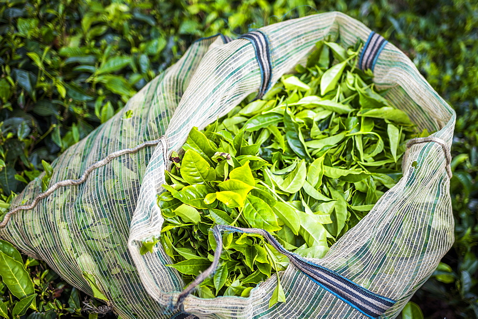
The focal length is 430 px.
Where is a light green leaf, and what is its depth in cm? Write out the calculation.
Pixel: (387, 115)
Edges: (358, 112), (409, 118)
Apparent size = sqrt((409 - 358)^2 + (118 - 112)^2) = 51 px
Physical size: about 8.1 cm
Depth = focal length * physical size / apparent size = 430 * 8.1 / 51 = 68.3 cm
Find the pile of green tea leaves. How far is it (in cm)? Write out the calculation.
Pixel: (283, 173)
Edges: (170, 265), (378, 93)
Apparent size = sqrt((378 - 170)^2 + (265 - 93)^2) = 270 px
Physical size: about 38.9 cm
Depth = focal length * physical size / apparent size = 430 * 38.9 / 270 = 62.0 cm
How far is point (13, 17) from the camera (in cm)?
80.1
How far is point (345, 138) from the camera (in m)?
0.672
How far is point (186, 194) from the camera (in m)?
0.545
